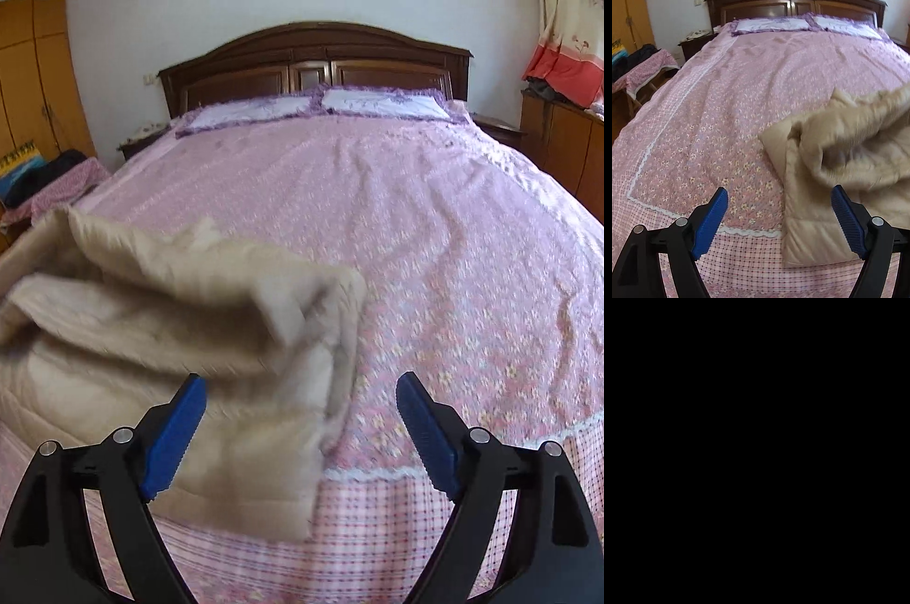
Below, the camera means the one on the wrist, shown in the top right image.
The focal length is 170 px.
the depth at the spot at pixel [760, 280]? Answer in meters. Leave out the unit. 0.15
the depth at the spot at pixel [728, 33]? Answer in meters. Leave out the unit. 1.11
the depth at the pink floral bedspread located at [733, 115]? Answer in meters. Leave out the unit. 0.37
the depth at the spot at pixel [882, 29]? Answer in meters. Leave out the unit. 1.12
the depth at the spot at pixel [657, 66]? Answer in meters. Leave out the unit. 1.15
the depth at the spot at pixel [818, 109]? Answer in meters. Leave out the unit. 0.35
